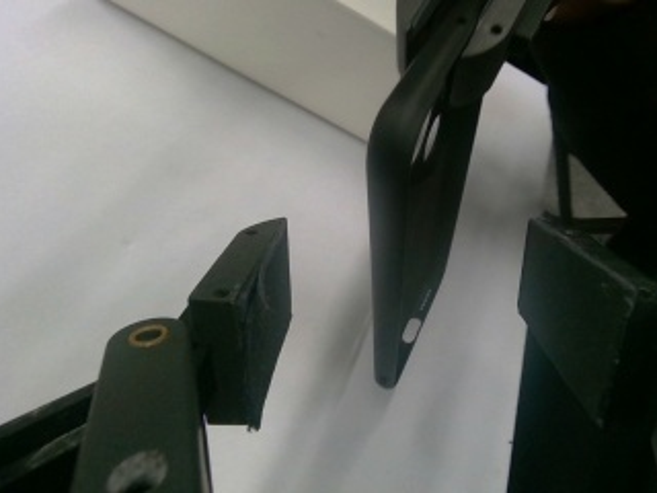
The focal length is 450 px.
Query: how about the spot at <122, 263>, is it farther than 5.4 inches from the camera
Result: Yep.
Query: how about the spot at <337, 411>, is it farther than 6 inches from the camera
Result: Yep.
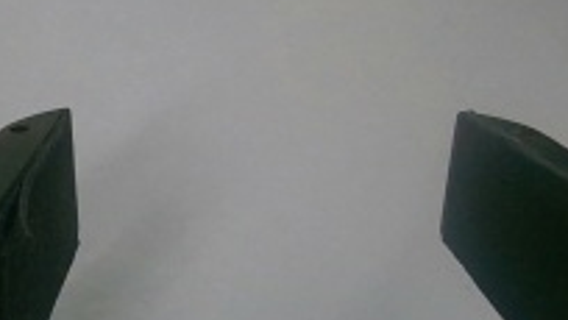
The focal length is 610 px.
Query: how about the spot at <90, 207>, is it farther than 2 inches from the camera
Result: Yep.
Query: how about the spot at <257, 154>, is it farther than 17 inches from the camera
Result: Nope.
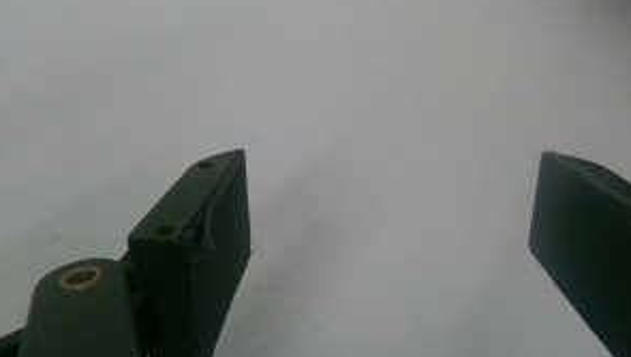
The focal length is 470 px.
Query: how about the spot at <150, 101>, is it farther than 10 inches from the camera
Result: Nope.
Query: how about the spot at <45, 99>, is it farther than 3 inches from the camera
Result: Yep.
